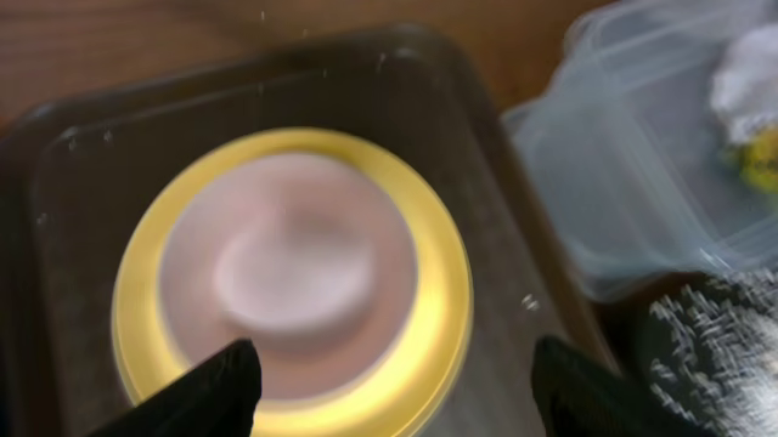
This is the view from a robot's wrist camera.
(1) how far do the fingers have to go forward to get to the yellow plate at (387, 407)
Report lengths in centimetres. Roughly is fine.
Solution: 8 centimetres
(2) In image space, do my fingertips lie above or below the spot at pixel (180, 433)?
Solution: Above
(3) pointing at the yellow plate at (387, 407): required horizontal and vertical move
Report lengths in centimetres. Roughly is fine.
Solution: Left: 0 centimetres, down: 12 centimetres
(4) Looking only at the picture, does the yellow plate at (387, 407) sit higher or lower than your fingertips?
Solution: Lower
